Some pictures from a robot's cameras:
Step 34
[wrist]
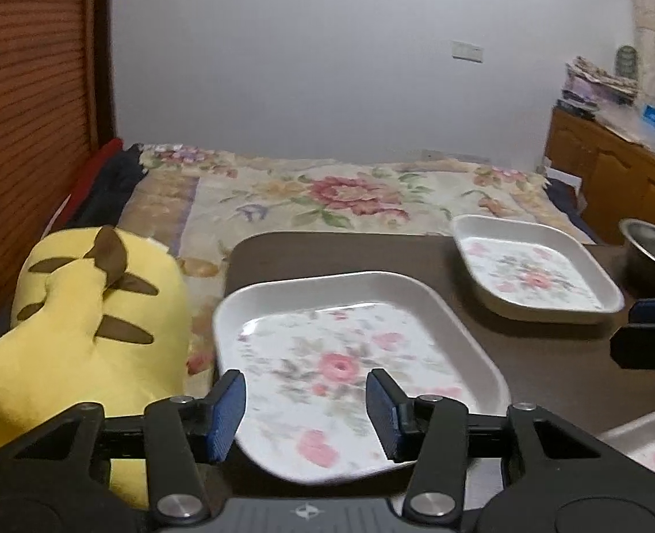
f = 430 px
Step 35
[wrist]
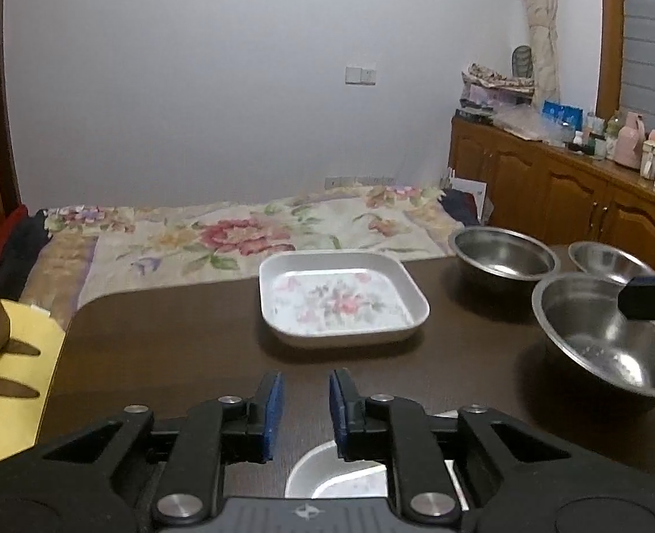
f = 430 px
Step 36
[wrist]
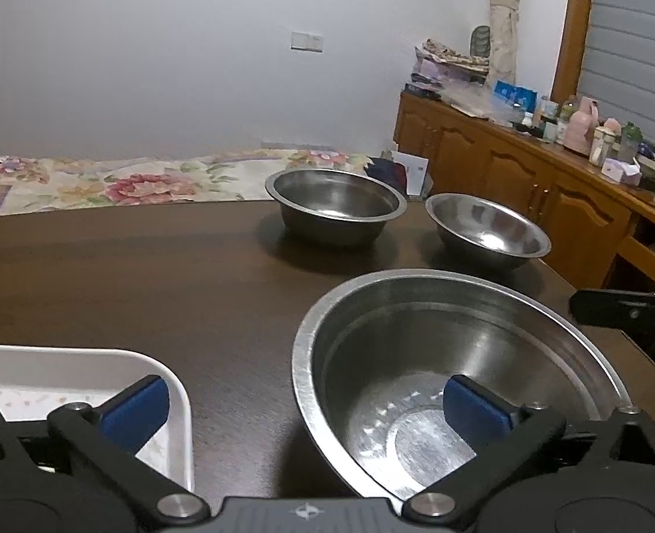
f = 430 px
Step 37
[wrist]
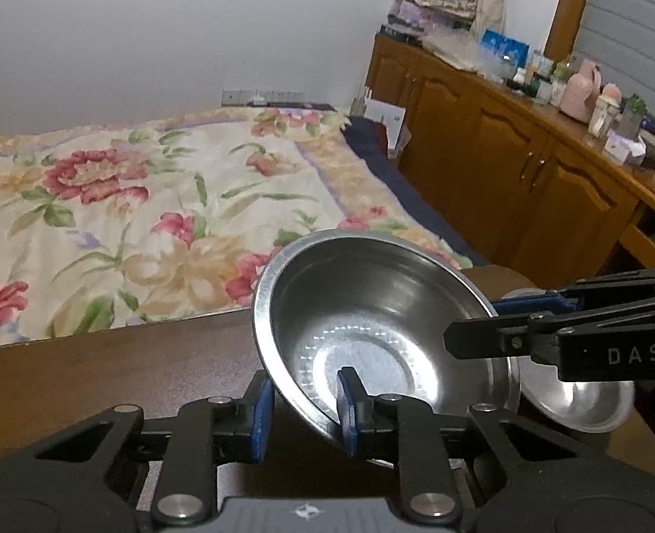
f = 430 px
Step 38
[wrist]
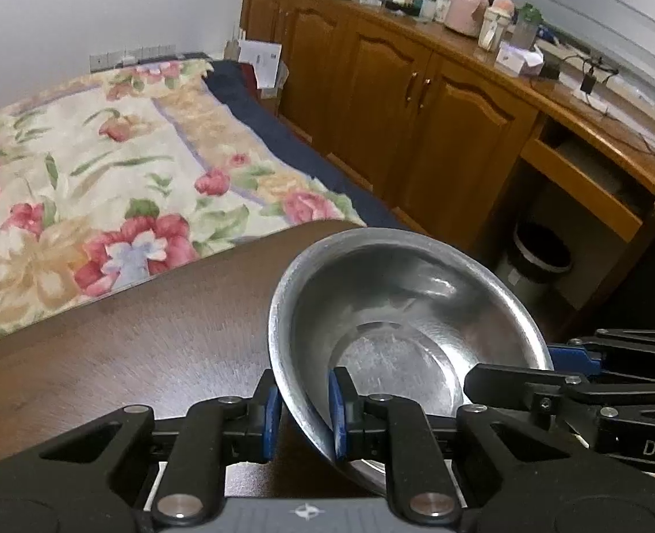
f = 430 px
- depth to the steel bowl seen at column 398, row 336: 20 centimetres
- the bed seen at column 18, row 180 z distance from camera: 66 centimetres
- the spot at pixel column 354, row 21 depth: 132 centimetres
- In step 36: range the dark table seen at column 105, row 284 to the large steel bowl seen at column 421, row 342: 22 centimetres
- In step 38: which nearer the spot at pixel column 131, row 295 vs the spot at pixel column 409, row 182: the spot at pixel column 131, row 295
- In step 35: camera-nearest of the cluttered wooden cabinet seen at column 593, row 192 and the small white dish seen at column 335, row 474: the small white dish
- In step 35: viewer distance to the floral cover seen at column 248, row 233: 124 centimetres
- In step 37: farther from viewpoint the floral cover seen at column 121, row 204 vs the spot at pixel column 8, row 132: the spot at pixel column 8, row 132
